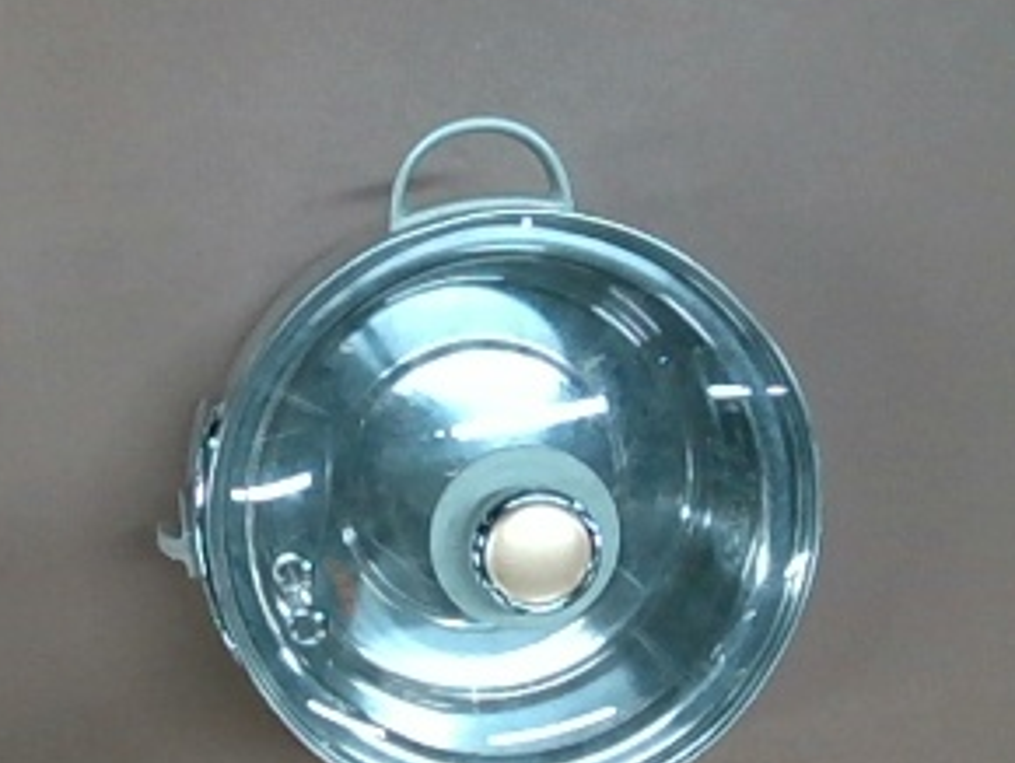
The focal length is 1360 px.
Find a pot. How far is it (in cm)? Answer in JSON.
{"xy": [495, 537], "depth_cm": 47.4}
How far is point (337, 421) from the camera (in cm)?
58.6
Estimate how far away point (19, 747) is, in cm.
66.3
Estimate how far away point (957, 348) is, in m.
0.644
